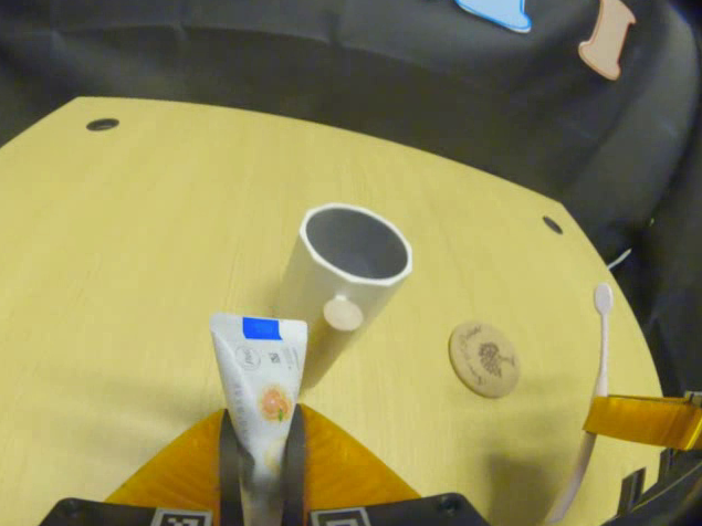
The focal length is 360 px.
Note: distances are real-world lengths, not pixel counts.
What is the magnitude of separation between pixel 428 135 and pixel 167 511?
2.499ft

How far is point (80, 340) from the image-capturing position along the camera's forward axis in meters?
0.212

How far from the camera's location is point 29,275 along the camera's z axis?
0.229m

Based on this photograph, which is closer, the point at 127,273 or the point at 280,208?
the point at 127,273

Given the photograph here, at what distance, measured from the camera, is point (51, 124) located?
428 mm

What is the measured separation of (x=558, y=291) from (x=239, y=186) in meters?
0.526

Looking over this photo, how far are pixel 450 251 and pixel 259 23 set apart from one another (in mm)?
552

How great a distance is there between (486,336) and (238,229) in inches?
12.23

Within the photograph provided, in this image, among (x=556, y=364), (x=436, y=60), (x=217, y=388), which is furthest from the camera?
(x=436, y=60)

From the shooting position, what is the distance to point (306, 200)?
0.454m

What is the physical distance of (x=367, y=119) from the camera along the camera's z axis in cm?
66.5

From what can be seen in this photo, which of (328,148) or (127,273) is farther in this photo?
(328,148)

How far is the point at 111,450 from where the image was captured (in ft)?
0.537

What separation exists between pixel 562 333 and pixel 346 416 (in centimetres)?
36.4

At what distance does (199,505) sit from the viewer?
6.5cm

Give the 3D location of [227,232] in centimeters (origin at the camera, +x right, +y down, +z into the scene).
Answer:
(-13.2, -3.8, 36.2)

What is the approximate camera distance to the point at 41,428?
0.150 metres

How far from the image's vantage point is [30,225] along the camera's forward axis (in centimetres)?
26.7

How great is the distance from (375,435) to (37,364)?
0.277m

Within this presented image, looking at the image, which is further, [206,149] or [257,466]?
[206,149]

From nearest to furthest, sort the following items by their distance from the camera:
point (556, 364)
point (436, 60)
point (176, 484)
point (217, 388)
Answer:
point (176, 484), point (217, 388), point (556, 364), point (436, 60)

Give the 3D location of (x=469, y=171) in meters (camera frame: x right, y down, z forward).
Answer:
(0.269, -0.222, 0.727)

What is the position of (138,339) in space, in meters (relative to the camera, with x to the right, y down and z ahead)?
(-0.165, 0.070, 0.236)
